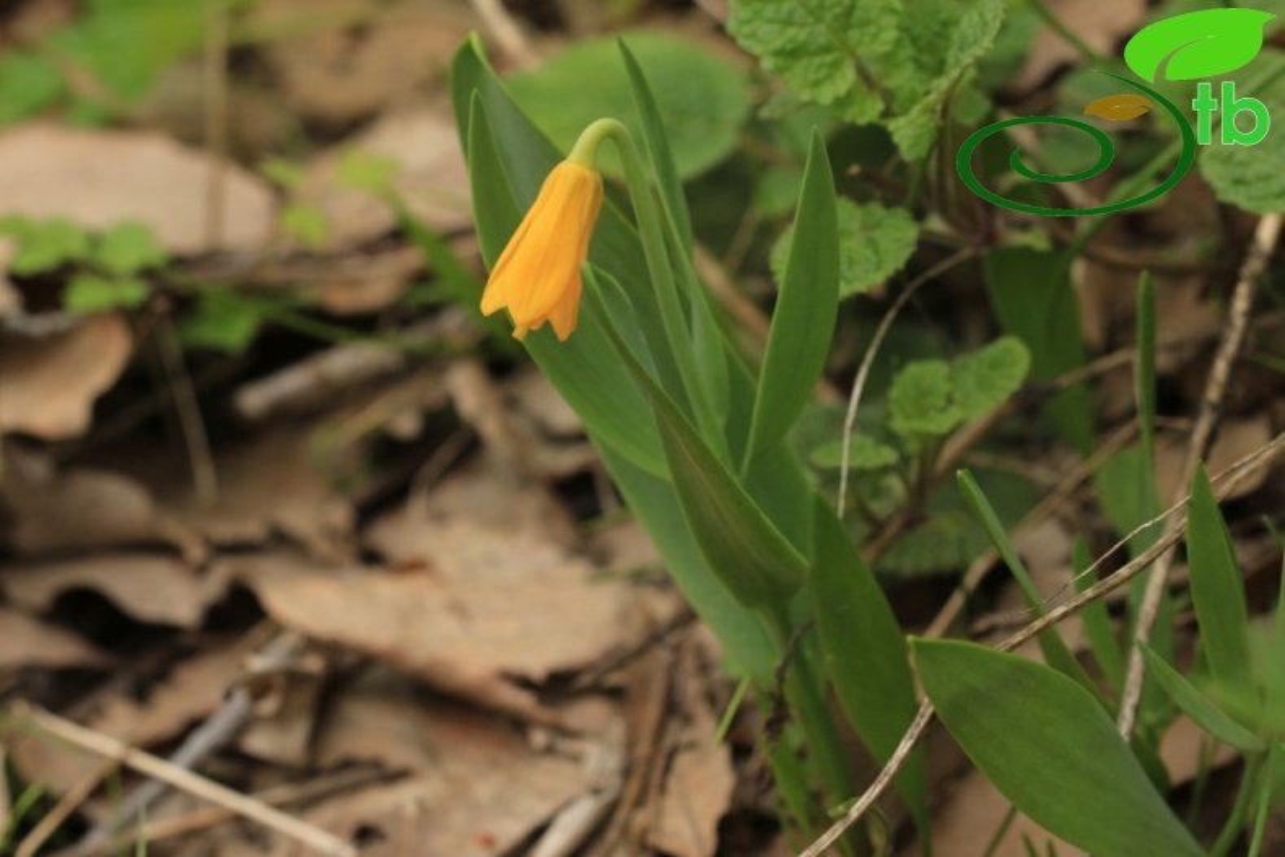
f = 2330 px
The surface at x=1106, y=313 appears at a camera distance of 37.5 centimeters.
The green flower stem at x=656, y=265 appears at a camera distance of 26.4 centimeters.
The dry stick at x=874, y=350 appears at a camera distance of 30.3 centimeters.
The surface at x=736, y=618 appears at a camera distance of 29.4 centimeters.
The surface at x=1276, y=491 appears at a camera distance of 33.1 centimeters.
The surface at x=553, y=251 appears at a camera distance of 24.8 centimeters.
